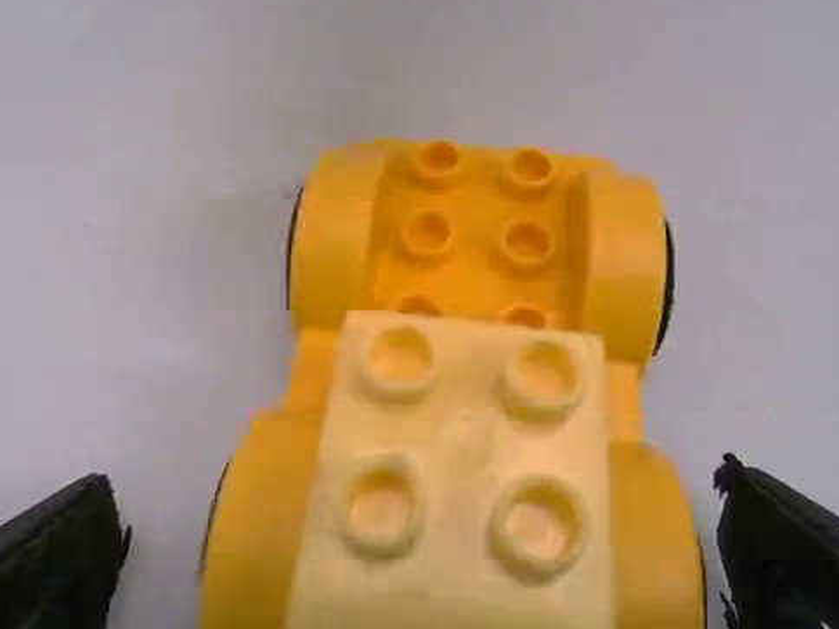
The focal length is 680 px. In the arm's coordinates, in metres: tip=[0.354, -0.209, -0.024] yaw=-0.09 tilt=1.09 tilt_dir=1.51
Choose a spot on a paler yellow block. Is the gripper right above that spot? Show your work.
Paler yellow block: pixel (446, 532)
Spot straight below the gripper: (420, 506)
Offset right in the image ≈ 0.004 m
Offset up in the image ≈ -0.011 m
Image right, in the arm's axes = (cos(yaw), sin(yaw)) = (cos(-0.09), sin(-0.09)) = (0.996, -0.090)
Image up, in the arm's axes = (-sin(yaw), cos(yaw)) = (0.090, 0.996)
Move = offset right * image right + offset up * image up = 0.004 * (0.996, -0.090) + (-0.011) * (0.090, 0.996) = (0.003, -0.011) m
Goal = tip + move = (0.354, -0.209) + (0.003, -0.011) = (0.357, -0.220) m
Length of the move = sqrt(0.003^2 + (-0.011)^2) = 0.011 m
Lined up (within 0.02 m)? 0.011 < 0.02, so yes
